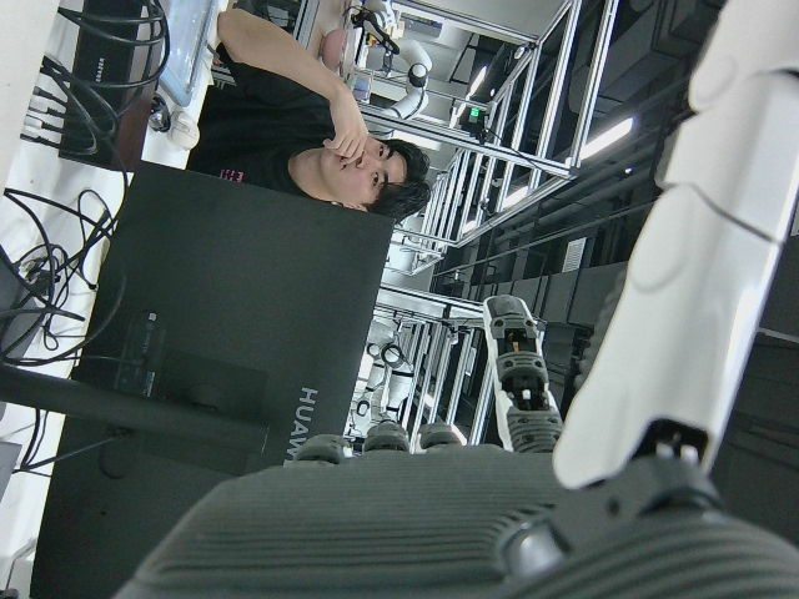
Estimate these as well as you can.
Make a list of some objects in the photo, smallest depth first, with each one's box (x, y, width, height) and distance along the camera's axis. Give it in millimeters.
- black Huawei monitor: [32, 163, 360, 436], 668 mm
- white computer mouse: [167, 110, 33, 40], 1063 mm

